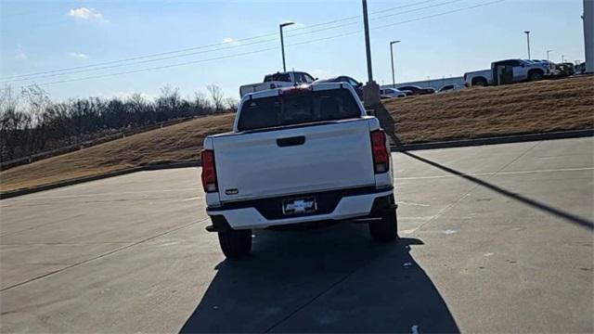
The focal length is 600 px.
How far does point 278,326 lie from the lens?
485 centimetres

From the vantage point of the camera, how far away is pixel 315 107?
8.22 meters

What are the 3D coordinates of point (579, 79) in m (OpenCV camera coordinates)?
(13.60, -4.22, 28.75)

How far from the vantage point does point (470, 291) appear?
5242 millimetres

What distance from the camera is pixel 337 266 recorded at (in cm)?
657

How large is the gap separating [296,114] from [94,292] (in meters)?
3.49

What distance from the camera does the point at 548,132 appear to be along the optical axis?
2009 centimetres

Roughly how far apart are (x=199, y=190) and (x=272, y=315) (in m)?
11.0

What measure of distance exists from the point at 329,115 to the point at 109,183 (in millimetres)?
15697

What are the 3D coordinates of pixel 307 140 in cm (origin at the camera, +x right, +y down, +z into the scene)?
(11, -28, 635)

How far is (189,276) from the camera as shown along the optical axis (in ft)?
22.4

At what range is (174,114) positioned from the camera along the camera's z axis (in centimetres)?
7962

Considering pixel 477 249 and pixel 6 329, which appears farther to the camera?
pixel 477 249

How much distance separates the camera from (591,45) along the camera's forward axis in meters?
59.4

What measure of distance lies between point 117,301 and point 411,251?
3266 millimetres

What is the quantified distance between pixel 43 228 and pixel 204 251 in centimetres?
564

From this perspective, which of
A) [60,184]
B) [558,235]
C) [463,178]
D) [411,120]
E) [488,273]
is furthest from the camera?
[411,120]

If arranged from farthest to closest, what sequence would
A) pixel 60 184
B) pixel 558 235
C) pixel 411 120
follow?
pixel 411 120, pixel 60 184, pixel 558 235

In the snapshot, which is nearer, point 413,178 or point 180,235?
point 180,235

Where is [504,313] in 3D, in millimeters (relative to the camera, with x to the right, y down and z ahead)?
(1611, 1135, 4641)

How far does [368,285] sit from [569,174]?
7.13 m

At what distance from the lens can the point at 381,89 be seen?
53.3 m

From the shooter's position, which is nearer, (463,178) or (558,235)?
(558,235)
